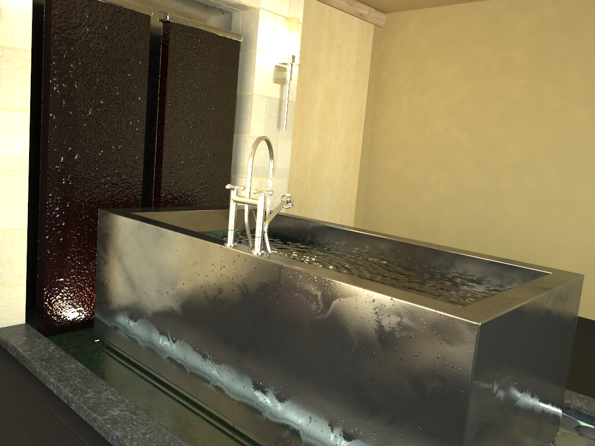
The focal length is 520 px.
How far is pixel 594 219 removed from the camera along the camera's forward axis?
4.17 m

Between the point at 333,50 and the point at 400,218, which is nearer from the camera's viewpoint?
the point at 333,50

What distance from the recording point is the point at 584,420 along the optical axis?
2441 millimetres

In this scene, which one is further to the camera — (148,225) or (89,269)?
(89,269)

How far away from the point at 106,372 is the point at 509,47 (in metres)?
4.16

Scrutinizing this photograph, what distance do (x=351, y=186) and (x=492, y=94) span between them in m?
1.63

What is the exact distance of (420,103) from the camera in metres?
5.19

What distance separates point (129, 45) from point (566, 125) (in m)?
3.47

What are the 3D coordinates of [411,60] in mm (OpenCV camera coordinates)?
(1155, -1572, 5239)

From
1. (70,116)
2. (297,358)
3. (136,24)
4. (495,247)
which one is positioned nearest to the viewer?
(297,358)

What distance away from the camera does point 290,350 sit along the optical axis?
6.09 feet

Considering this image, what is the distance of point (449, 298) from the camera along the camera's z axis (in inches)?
79.5

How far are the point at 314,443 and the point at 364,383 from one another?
13.4 inches

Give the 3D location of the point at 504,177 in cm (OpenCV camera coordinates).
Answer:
(187, -34, 465)

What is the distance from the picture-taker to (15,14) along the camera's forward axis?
8.48 feet

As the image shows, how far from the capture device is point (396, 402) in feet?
5.13

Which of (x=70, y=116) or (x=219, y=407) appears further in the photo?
(x=70, y=116)

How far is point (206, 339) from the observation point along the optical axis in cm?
219

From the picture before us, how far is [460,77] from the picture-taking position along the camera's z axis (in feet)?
16.1

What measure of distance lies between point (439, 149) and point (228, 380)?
3.65 metres

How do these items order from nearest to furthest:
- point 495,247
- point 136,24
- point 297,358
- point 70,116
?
point 297,358, point 70,116, point 136,24, point 495,247

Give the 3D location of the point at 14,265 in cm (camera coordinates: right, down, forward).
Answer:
(-152, 27, 276)

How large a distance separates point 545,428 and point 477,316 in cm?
99
